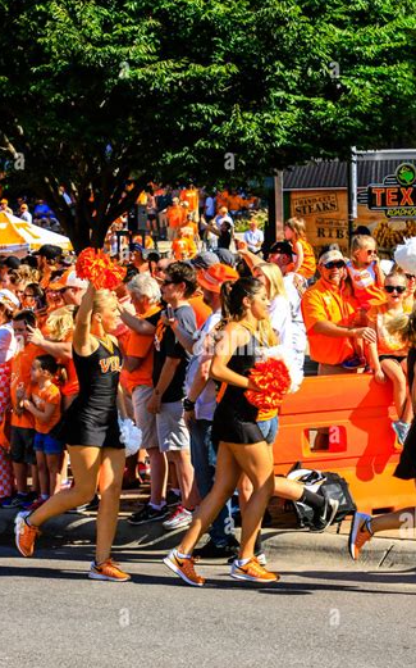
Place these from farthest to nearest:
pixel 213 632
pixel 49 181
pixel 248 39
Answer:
pixel 49 181 → pixel 248 39 → pixel 213 632

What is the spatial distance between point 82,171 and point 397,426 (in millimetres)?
21626

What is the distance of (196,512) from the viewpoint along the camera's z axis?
906cm

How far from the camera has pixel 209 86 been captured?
86.2 ft

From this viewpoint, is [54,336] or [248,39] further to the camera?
[248,39]

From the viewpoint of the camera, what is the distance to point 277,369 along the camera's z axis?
28.5 ft

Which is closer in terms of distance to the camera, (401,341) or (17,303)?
(401,341)

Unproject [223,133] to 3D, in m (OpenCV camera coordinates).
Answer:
(0.28, -3.62, 26.38)

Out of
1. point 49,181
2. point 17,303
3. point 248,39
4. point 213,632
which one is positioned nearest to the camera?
point 213,632

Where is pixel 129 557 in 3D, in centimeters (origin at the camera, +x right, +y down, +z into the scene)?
(-55, 156, 1012)

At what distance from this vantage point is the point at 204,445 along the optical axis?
9905 millimetres

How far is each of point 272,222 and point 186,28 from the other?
784 centimetres

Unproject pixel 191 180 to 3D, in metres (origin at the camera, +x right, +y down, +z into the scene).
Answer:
(-0.32, -2.98, 28.25)

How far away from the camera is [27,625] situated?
7844 mm

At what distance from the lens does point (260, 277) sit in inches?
374

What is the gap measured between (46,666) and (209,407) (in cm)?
325

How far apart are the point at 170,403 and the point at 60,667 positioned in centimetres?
394

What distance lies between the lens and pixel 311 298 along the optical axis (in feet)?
36.3

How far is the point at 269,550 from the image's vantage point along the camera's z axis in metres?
9.90

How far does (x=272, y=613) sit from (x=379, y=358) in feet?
9.85

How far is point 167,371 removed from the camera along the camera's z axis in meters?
10.5

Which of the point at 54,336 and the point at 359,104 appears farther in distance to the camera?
the point at 359,104

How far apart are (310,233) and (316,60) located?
700cm
